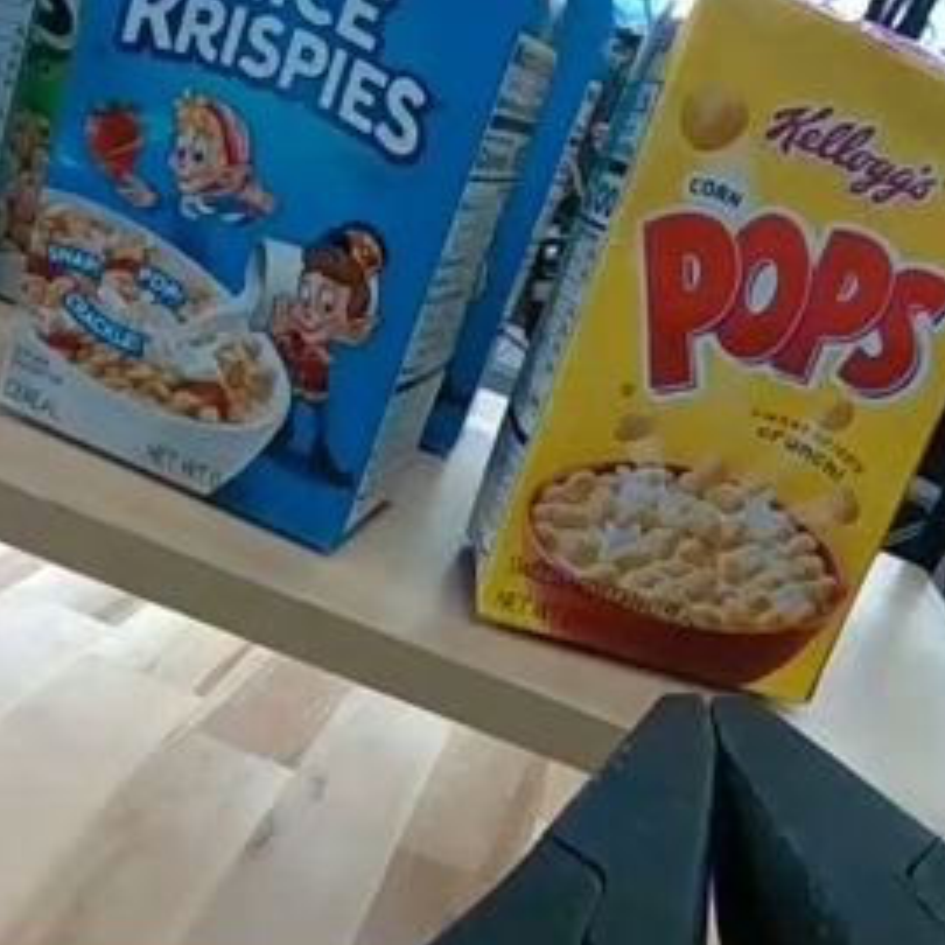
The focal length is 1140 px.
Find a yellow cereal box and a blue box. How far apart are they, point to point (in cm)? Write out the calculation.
Yellow cereal box: at (824, 176), depth: about 20.2 cm
Blue box: at (316, 47), depth: about 19.5 cm
Difference across the image: about 9.1 cm
Depth difference = 20.2 - 19.5 = 0.7 cm
Straight-line distance = sqrt(difference across the image^2 + depth difference^2) = sqrt(9.1^2 + 0.7^2) = 9.1 cm
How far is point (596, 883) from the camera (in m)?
0.067
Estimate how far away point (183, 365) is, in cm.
21.3
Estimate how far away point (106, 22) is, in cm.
19.8
